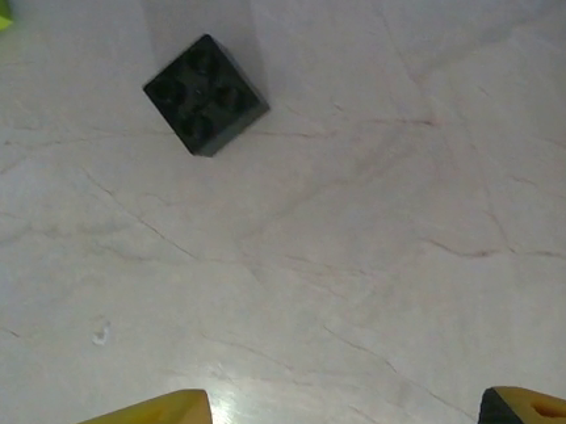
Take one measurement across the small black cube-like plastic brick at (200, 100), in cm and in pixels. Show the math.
True size ~ 3.1 cm
Edge pixels: (170, 125), (238, 71)
Size in the image = sqrt((238 - 170)**2 + (125 - 71)**2) = 87 px
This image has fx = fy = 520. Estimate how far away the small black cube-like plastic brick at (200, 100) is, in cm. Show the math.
Depth = focal length * true size / size in the image = 520 * 3.1 / 87 = 18.5 cm
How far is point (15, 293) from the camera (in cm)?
21.9
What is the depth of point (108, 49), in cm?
20.5
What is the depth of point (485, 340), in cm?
20.1
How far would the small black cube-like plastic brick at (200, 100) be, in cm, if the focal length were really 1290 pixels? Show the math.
Depth = focal length * true size / size in the image = 1290 * 3.1 / 87 = 46.0 cm
